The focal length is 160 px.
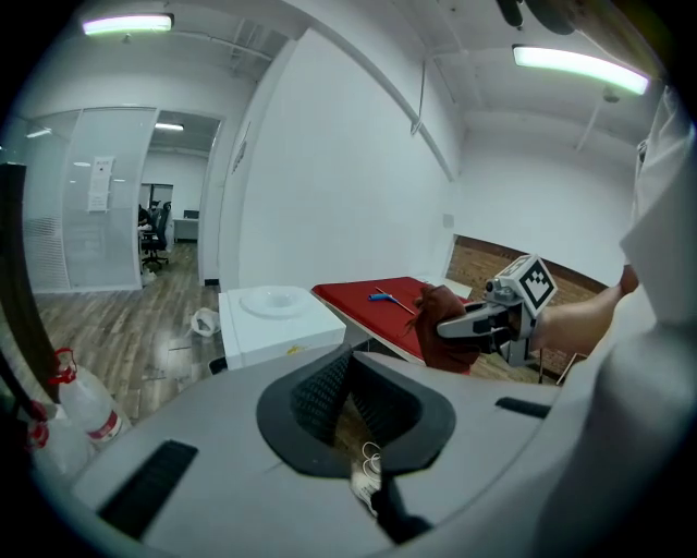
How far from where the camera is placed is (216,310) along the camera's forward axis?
4.939 feet

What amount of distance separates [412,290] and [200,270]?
102.34 inches

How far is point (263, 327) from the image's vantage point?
32.7cm

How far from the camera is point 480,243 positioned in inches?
74.83

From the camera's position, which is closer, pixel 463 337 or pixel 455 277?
pixel 463 337

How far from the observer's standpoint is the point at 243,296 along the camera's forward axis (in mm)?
402

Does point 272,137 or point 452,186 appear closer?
point 272,137

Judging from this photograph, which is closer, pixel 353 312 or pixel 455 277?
pixel 353 312

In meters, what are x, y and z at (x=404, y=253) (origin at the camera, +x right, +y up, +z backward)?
(0.515, 0.193, -1.464)

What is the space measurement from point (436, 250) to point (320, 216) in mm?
1802

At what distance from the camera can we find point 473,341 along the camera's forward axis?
0.648 ft

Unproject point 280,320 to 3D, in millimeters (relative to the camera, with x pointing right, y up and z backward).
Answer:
(-160, -110, -363)

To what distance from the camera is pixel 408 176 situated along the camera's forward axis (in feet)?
3.850

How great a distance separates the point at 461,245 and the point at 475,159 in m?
1.275

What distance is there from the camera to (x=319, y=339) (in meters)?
0.379

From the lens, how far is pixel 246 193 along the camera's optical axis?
1.723 ft

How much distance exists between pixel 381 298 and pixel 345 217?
48.7cm

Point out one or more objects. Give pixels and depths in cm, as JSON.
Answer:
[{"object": "dispenser", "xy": [277, 322], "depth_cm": 35.6}, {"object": "cloth", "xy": [430, 318], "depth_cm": 22.4}]
